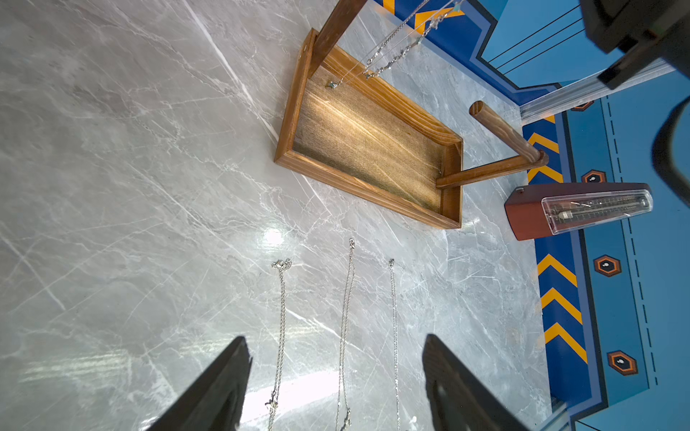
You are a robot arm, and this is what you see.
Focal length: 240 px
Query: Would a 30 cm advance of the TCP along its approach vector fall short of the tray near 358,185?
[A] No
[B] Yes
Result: A
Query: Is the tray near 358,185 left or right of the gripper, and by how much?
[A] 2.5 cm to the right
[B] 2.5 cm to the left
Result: A
